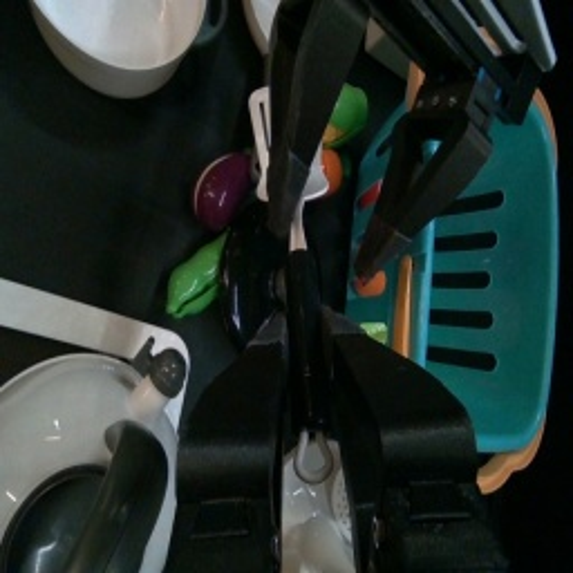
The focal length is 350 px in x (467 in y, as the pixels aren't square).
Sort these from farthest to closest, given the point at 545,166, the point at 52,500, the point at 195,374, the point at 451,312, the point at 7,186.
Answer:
the point at 451,312
the point at 545,166
the point at 195,374
the point at 7,186
the point at 52,500

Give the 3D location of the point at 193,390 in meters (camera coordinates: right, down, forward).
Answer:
(-0.077, 0.063, 0.281)

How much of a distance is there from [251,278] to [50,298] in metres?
0.137

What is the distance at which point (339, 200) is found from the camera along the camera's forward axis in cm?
36.7

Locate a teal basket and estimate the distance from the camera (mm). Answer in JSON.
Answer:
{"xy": [459, 249], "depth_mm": 403}

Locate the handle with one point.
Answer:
(305,296)

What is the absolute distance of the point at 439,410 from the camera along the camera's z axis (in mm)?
76

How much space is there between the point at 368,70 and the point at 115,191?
0.288m

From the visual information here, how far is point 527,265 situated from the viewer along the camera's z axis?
343mm

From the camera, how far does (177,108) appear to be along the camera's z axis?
0.938 ft

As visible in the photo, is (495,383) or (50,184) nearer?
(50,184)

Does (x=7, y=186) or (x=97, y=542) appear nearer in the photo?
(x=97, y=542)

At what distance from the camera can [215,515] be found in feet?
0.227

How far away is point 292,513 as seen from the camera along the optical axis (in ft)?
1.017

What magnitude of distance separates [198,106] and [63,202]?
11.8 centimetres

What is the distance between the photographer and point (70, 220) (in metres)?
0.243

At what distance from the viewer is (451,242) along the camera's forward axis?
1.354 ft

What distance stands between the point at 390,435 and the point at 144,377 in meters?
0.149

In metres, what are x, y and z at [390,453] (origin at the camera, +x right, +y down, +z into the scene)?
(0.021, 0.026, 0.071)
